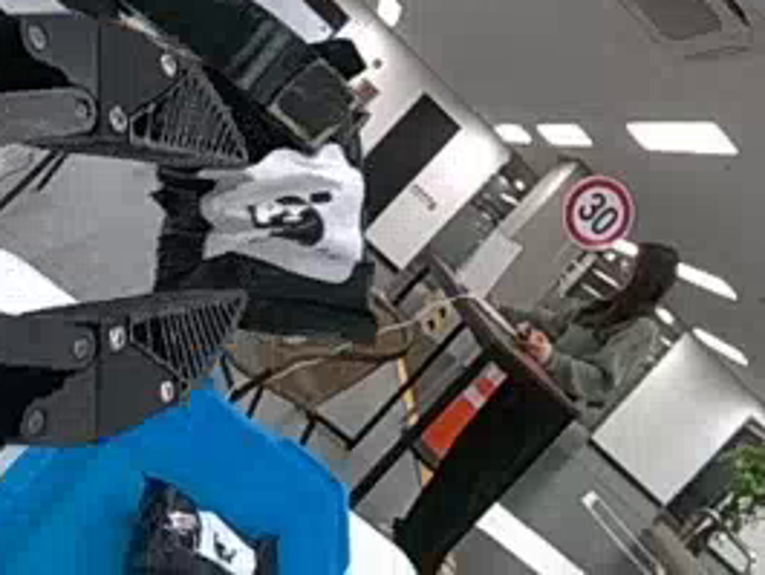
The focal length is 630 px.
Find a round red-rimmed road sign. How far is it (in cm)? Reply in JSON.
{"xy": [601, 206], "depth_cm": 400.0}
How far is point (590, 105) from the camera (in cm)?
505.1
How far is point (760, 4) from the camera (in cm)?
271.9
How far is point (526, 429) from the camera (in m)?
1.936
